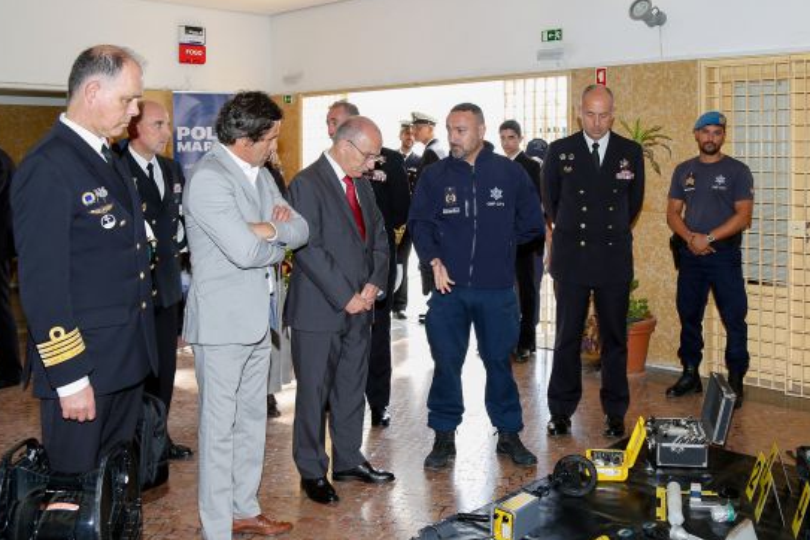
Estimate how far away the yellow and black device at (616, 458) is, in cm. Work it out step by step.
Endpoints: (588, 459), (646, 421)
True size ≈ 28.2 cm
Size in the image = √((646 - 588)² + (459 - 421)²) = 69 px
Focal length ≈ 900 px
Distance from the camera = focal length × true size / size in the image = 900 × 28.2 / 69 = 367.8 cm
